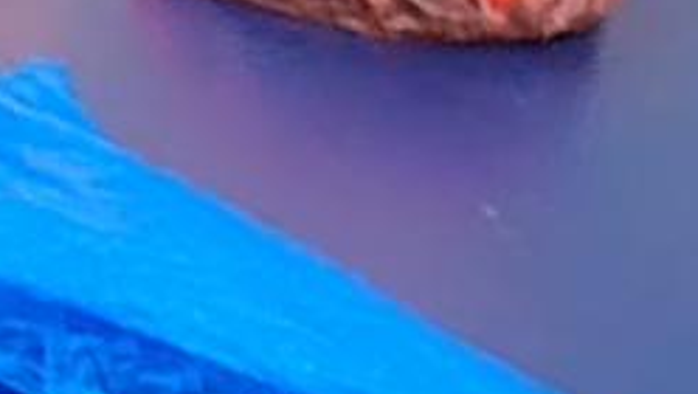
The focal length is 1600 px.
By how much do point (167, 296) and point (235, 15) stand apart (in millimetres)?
742

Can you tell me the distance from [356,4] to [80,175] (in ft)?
1.667

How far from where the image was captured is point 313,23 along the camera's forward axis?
114.9 cm

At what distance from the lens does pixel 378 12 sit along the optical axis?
1128mm

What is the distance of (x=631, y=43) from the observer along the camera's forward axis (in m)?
1.239

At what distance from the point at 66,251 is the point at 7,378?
0.144 ft

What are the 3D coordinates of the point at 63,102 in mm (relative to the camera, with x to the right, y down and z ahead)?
(-133, -44, 739)

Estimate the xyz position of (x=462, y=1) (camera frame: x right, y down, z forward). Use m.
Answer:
(0.078, -0.135, 1.107)

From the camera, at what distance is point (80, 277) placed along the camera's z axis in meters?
0.480

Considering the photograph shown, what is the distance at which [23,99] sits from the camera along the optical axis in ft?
2.385

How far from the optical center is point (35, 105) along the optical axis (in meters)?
0.726

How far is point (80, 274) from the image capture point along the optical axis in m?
0.481

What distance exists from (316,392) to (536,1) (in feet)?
2.359

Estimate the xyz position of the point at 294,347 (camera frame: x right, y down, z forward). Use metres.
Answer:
(-0.016, 0.043, 0.455)

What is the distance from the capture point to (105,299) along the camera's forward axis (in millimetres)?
471

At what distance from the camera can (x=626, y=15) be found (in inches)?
50.41
